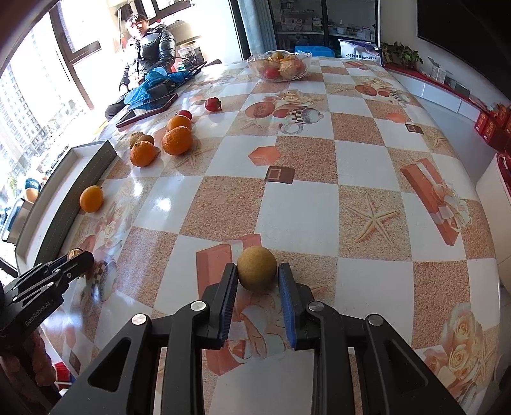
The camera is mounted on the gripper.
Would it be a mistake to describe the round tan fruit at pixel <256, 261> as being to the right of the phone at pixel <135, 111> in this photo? no
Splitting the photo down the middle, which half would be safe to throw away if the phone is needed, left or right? right
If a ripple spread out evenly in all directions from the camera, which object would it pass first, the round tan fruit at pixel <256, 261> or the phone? the round tan fruit
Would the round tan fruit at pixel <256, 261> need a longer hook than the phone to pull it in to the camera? no
